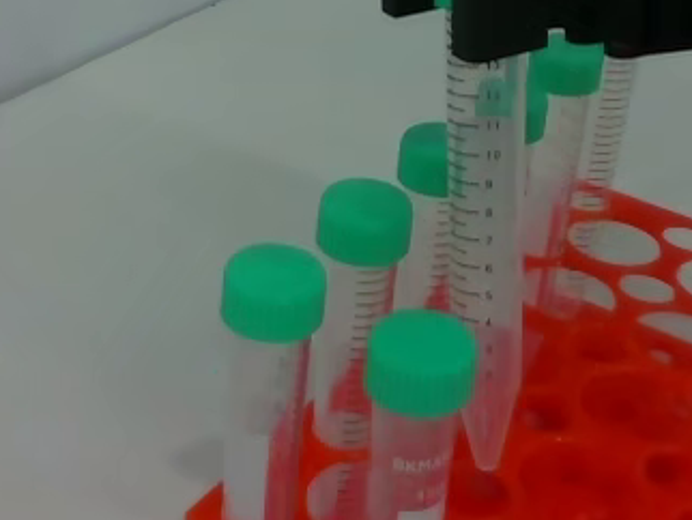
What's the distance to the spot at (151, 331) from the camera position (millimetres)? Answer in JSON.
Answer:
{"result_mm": 432}
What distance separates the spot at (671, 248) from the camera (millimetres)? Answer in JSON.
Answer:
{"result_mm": 398}
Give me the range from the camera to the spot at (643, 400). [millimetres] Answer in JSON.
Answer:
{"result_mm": 344}
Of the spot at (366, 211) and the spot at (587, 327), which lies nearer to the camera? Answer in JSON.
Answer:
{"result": "spot at (366, 211)"}
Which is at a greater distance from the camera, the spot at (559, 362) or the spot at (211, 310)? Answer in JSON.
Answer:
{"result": "spot at (211, 310)"}
